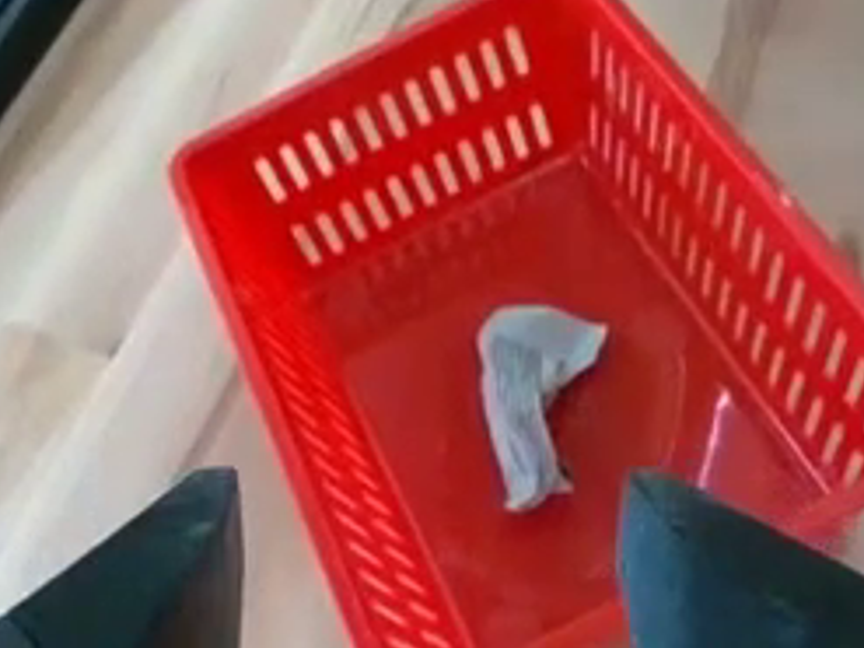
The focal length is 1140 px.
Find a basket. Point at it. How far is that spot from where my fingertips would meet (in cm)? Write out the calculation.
Where the fingertips would meet: at (437, 520), depth ≈ 11.0 cm
Basket: at (393, 628), depth ≈ 21.5 cm
Ahead = object depth - fingertip depth = 21.5 - 11.0 = 10.5 cm
Right of the fingertips ≈ 0.2 cm
Down from the fingertips ≈ 3.9 cm
Straight-line distance = √(ahead² + right² + down²) = √(10.5² + 0.2² + 3.9²) = 11.2 cm
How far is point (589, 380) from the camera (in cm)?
27.3
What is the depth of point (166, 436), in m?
0.31
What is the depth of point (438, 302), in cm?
29.7
